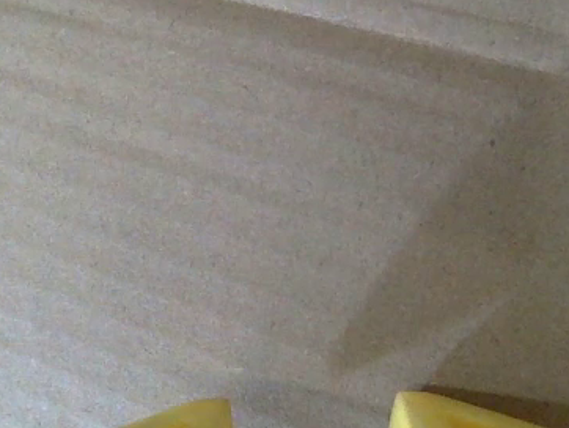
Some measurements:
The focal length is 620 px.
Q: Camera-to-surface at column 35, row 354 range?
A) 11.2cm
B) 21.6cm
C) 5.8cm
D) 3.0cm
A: A
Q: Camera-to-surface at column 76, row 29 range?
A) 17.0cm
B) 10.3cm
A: B
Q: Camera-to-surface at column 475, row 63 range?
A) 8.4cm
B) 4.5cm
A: A
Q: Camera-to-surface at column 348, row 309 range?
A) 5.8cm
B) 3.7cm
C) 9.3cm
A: C
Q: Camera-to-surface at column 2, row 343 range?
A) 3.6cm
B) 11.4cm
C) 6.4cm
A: B
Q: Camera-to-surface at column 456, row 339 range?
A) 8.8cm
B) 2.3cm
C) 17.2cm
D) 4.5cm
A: A
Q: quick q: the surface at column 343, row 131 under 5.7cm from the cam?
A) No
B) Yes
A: A
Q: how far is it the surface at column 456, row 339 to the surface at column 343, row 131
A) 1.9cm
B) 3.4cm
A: B
